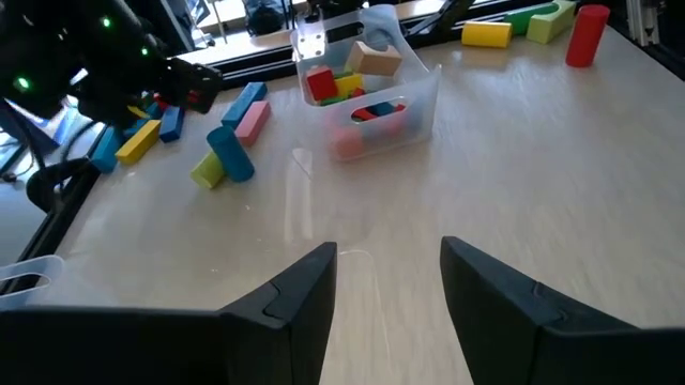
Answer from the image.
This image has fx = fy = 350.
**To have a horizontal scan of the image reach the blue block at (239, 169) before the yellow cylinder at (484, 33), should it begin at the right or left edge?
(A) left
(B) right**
A

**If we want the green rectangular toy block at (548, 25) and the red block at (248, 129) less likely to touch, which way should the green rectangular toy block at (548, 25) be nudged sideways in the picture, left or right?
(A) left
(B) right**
B

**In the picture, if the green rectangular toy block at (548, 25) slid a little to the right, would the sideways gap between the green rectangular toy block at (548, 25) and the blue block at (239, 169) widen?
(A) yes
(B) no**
A

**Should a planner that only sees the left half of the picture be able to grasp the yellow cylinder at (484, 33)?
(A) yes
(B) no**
B

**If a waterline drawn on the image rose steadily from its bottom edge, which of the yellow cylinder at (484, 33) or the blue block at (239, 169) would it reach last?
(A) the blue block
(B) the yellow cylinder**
B

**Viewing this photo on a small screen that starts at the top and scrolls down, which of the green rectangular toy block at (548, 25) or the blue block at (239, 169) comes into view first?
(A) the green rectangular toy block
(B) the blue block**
A

